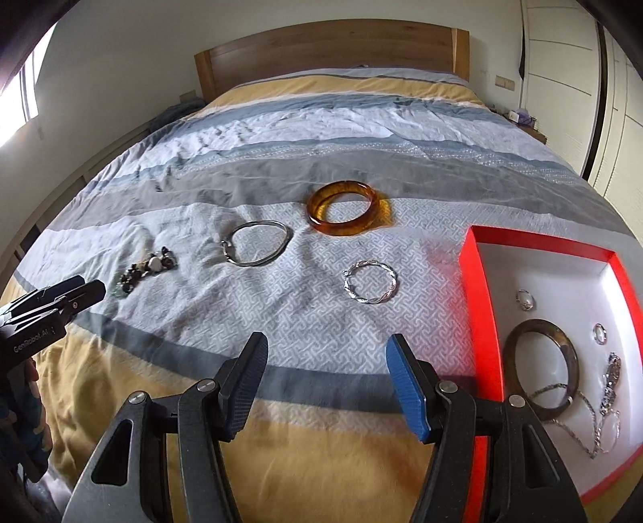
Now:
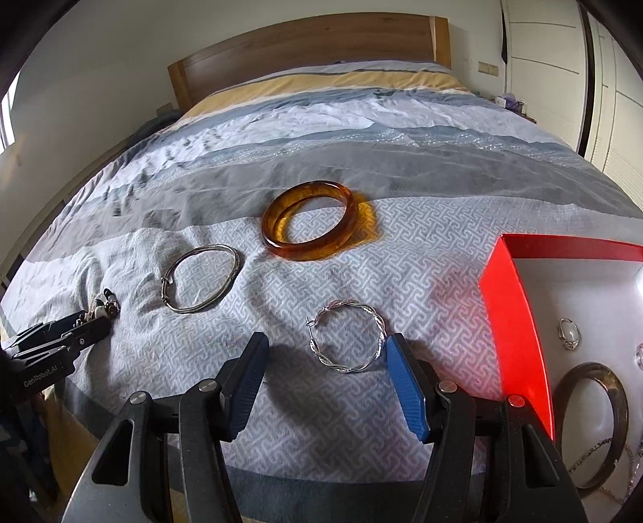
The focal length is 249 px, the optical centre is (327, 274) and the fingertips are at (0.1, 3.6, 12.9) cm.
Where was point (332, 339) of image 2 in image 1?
[358, 281]
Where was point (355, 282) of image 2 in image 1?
[375, 249]
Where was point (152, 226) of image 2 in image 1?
[206, 202]
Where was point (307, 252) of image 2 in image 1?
[341, 230]
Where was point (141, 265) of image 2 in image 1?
[198, 231]
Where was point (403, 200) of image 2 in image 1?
[412, 200]
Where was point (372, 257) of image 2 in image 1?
[387, 235]
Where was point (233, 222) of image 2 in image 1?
[282, 205]
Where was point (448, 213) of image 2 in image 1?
[443, 211]
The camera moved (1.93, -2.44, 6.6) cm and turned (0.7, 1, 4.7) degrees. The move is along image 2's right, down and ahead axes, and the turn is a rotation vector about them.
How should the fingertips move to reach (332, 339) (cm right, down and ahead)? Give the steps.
Match in image 1: (358, 281)
Lens distortion: small
Without the rotation = (358, 281) rotated by (-0.7, -1, -4.7) degrees = (354, 282)
Parallax in y = 282 - 339 = -57 px
Pixels from centre = 282 - 274 = 8 px
Depth = (focal length * move down - pixels from centre * move ahead) / parallax = (249 * (-2.44) - 8 * 6.6) / (-57) = (-607.56 - 52.8) / (-57) = -660.36 / (-57) = 11.6 cm
Right of the camera = (x - centre x) * depth / focal length = (332 - 327) * 11.6 / 249 = 0.2 cm
Down from the camera = (y - centre y) * depth / focal length = (339 - 274) * 11.6 / 249 = 3.0 cm
Offset = (right, down, depth) - fingertips = (0.2, 3.0, 11.6) - (0.1, 3.6, 12.9) = (0.1, -0.6, -1.3) cm
Would the fingertips close on that exact spot? yes
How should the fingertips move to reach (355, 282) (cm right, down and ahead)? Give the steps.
Match in image 1: (375, 249)
Lens distortion: small
Without the rotation = (375, 249) rotated by (-0.7, -1, -4.7) degrees = (368, 248)
Parallax in y = 248 - 282 = -34 px
Pixels from centre = 248 - 274 = -26 px
Depth = (focal length * move down - pixels from centre * move ahead) / parallax = (249 * (-2.44) - (-26) * 6.6) / (-34) = (-607.56 - (-171.6)) / (-34) = -435.96 / (-34) = 12.8 cm
Right of the camera = (x - centre x) * depth / focal length = (355 - 327) * 12.8 / 249 = 1.4 cm
Down from the camera = (y - centre y) * depth / focal length = (282 - 274) * 12.8 / 249 = 0.4 cm
Offset = (right, down, depth) - fingertips = (1.4, 0.4, 12.8) - (0.1, 3.6, 12.9) = (1.3, -3.2, -0.1) cm
Would the fingertips close on that exact spot? no
